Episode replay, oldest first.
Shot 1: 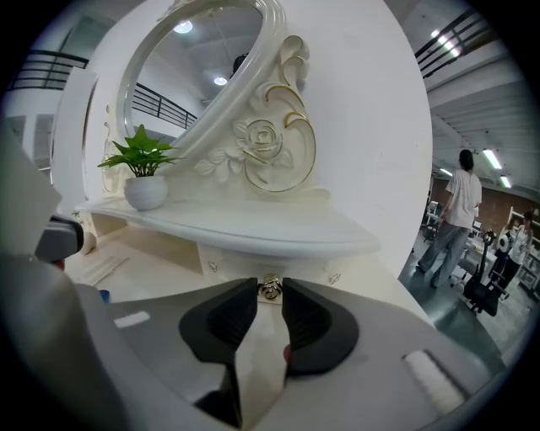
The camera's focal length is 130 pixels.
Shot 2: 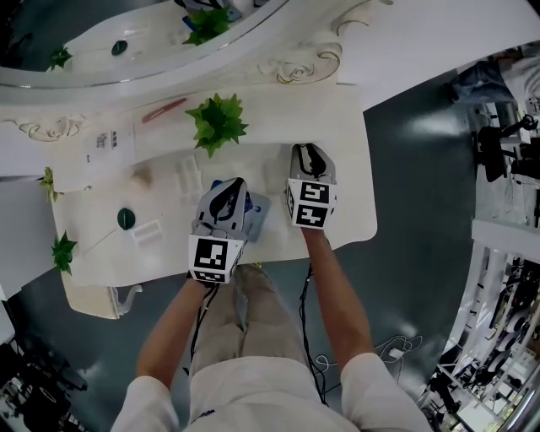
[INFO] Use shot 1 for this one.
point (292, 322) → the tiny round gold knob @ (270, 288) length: 3.6 cm
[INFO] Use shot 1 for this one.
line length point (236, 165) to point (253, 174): 3.5 cm
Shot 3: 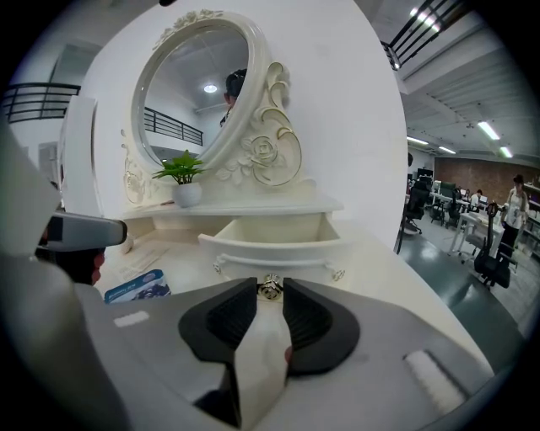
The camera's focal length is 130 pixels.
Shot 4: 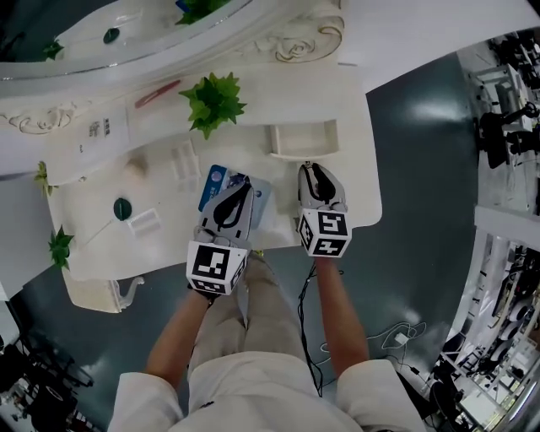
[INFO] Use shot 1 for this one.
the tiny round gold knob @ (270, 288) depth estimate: 11.0 cm
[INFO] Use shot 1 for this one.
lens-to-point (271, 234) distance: 9.6 cm
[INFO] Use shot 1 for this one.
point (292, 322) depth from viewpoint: 8.5 cm
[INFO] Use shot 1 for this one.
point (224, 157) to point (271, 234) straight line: 17.5 cm
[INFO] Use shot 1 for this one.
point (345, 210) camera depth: 21.9 cm
